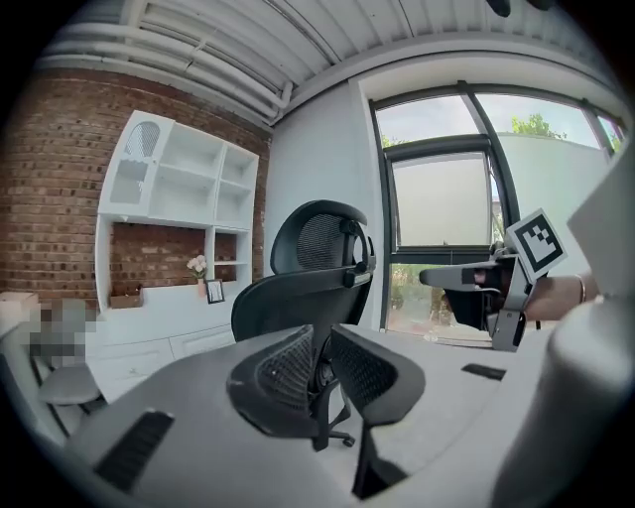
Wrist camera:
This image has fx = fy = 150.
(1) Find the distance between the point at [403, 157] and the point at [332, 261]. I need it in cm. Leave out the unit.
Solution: 123.1
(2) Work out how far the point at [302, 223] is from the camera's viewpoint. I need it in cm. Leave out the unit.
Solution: 30.1
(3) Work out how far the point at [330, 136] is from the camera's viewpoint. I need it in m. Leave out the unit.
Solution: 1.074
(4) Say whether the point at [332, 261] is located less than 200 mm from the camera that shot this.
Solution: No
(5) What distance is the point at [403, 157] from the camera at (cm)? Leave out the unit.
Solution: 102.3
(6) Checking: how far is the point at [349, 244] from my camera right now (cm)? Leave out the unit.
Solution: 37.5
